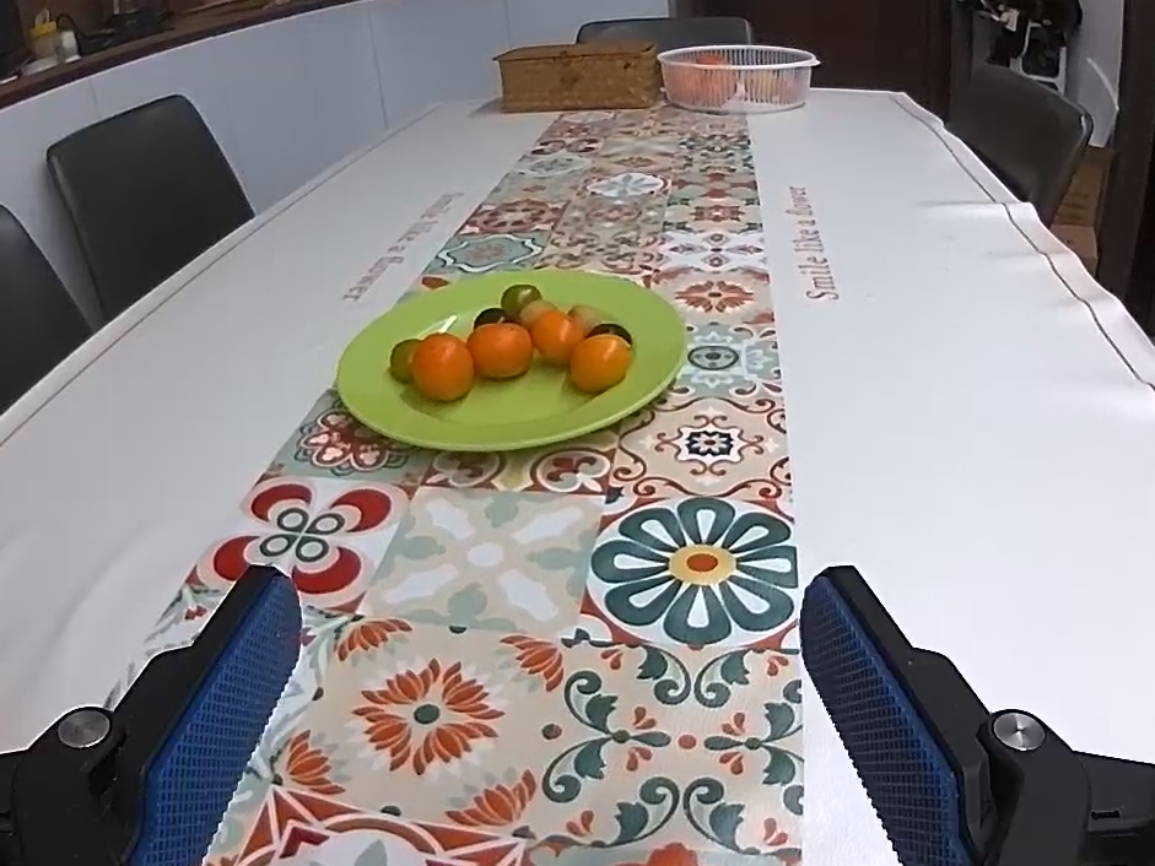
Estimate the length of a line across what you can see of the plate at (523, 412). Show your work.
True size ≈ 22.0 cm
Edges: (343, 400), (683, 319)
Apparent size = √((683 - 343)² + (400 - 319)²) = 350 px
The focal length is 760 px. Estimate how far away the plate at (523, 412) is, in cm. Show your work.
Distance = focal length × true size / apparent size = 760 × 22.0 / 350 = 47.8 cm
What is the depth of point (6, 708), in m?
0.265
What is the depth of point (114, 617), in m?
0.321
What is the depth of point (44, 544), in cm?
37.1
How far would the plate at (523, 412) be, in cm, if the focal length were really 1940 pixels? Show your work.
Distance = focal length × true size / apparent size = 1940 × 22.0 / 350 = 121.9 cm
